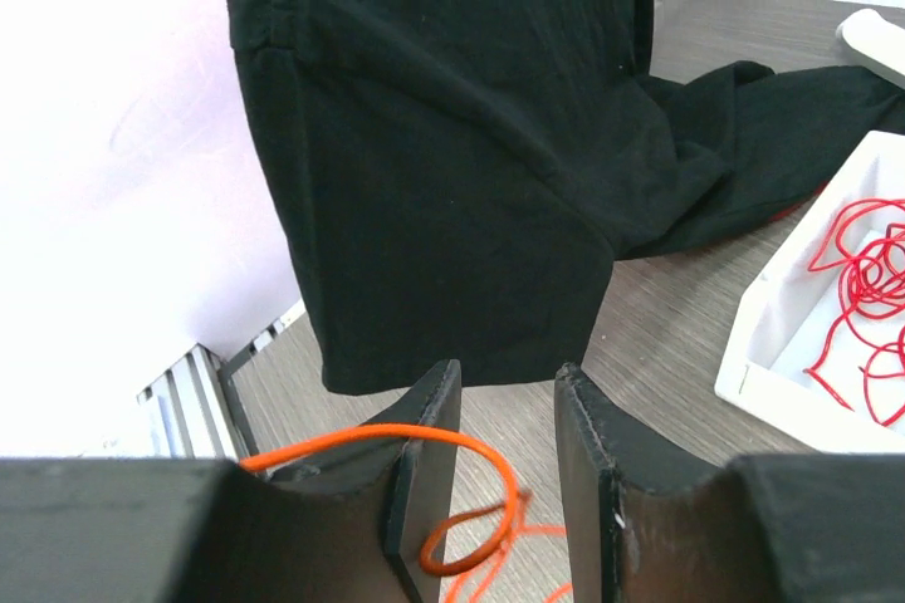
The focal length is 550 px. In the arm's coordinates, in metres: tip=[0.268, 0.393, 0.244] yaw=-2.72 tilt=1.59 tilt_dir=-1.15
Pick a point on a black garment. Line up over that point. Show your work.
Black garment: pixel (487, 160)
Where the gripper would land: (661, 579)
Gap right in the picture ≈ -0.016 m
Gap up in the picture ≈ 0.130 m
Picture right, in the arm's axes = (cos(yaw), sin(yaw)) = (cos(-2.72), sin(-2.72)) = (-0.912, -0.409)
Picture up, in the arm's axes = (-sin(yaw), cos(yaw)) = (0.409, -0.912)
Move = gap right × picture right + gap up × picture up = -0.016 × (-0.912, -0.409) + 0.130 × (0.409, -0.912) = (0.068, -0.112) m
Target = tip + move = (0.268, 0.393) + (0.068, -0.112) = (0.336, 0.281) m
Distance to move = √(0.068² + (-0.112)²) = 0.131 m
Already lined up (within 0.02 m)? 0.131 ≥ 0.02, so no
